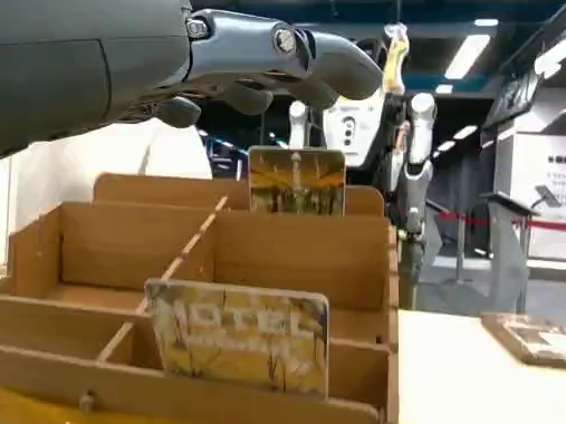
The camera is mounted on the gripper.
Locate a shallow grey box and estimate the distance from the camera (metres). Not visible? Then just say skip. skip
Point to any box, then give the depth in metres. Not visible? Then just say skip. (x=114, y=376), 0.156 meters
